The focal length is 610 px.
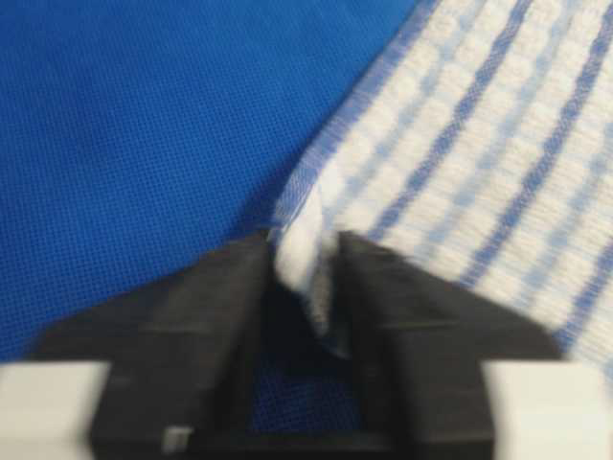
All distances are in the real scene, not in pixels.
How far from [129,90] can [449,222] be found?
0.284ft

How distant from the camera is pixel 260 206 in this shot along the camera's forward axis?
5.69 inches

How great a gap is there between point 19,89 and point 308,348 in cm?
9.5

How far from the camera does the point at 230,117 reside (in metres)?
0.14

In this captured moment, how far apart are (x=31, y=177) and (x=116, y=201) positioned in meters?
0.02

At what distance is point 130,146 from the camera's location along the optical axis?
0.14m

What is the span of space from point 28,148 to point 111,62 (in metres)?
0.03

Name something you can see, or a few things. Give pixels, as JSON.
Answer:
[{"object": "towel", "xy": [479, 163]}]

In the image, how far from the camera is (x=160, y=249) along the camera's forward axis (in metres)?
0.14

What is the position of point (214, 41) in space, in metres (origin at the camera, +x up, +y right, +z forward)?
(0.045, -0.020, 0.150)

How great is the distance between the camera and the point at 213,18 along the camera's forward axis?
0.500 ft

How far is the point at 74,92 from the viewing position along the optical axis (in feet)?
0.48

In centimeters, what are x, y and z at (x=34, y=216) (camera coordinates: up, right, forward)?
(0.2, -5.9, 13.8)

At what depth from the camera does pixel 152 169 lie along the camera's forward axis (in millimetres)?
141

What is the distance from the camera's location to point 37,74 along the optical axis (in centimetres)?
14.8
